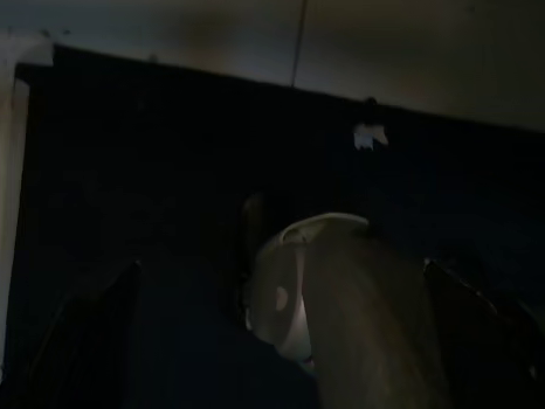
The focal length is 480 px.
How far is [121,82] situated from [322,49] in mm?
265

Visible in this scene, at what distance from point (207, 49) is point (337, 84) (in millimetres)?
175

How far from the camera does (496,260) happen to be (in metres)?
0.676

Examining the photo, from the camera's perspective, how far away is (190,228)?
634mm

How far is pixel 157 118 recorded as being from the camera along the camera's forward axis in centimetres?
62.2

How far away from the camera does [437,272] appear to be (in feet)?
0.343

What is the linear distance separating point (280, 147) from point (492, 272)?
1.144 ft

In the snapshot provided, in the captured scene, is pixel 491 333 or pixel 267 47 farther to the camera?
pixel 267 47

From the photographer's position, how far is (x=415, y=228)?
2.171 feet

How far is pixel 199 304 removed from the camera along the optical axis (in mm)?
639

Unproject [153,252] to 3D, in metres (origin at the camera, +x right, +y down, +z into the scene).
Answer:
(-0.158, 0.065, 0.630)

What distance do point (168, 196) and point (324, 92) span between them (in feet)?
0.811

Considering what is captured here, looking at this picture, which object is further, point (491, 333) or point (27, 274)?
point (27, 274)

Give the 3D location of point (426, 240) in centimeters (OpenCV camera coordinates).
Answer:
(21.2, 5.0, 66.4)

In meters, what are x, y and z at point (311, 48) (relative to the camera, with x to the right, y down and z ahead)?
(0.051, -0.204, 0.639)

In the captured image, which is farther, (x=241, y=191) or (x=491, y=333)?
(x=241, y=191)

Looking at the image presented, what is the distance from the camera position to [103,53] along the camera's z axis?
2.010 feet

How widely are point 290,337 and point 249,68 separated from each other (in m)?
0.423

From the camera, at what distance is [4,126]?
2.012ft

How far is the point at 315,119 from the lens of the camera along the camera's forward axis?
0.642 meters

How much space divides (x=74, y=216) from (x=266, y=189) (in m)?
0.256
